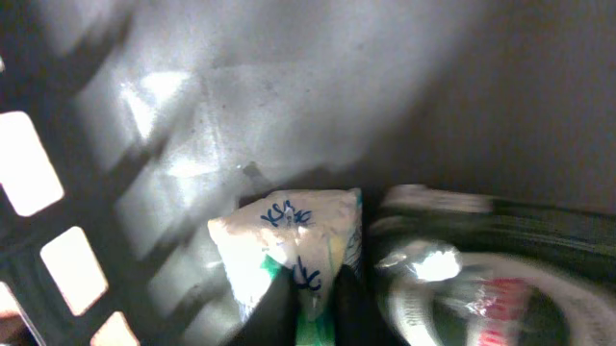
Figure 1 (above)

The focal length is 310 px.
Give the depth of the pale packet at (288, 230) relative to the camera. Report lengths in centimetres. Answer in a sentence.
The range from the camera to the pale packet at (288, 230) is 8.6 cm.
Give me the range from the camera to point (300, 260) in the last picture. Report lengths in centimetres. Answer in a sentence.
The estimated depth of point (300, 260) in the last picture from the camera is 8.4 cm.
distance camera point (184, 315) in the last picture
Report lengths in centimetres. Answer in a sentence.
The depth of point (184, 315) in the last picture is 12.9 cm.
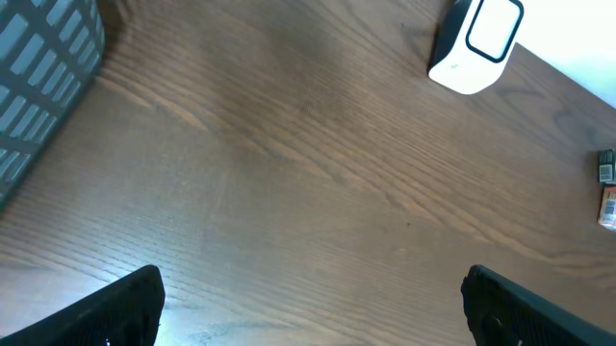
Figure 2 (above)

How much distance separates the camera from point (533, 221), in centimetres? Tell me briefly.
Point (533, 221) has a depth from the camera of 51.5 cm.
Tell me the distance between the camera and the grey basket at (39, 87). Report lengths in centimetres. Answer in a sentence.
The distance between the lens and the grey basket at (39, 87) is 21.5 cm.
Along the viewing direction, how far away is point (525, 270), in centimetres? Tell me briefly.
Looking through the camera, point (525, 270) is about 50.0 cm away.
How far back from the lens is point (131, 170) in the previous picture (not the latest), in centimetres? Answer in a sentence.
In camera coordinates, point (131, 170) in the previous picture (not the latest) has a depth of 10.3 cm.
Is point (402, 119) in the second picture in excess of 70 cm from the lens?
no
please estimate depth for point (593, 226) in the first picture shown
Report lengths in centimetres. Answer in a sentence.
The estimated depth of point (593, 226) in the first picture shown from the camera is 9.4 cm.
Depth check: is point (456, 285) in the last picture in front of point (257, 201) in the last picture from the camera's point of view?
no
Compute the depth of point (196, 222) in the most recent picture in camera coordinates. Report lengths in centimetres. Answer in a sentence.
The depth at point (196, 222) in the most recent picture is 34.5 cm.
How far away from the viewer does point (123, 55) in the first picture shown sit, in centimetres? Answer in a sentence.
The depth at point (123, 55) in the first picture shown is 9.0 cm.
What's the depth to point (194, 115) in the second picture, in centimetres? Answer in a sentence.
Measured from the camera, point (194, 115) in the second picture is 35.4 cm away.
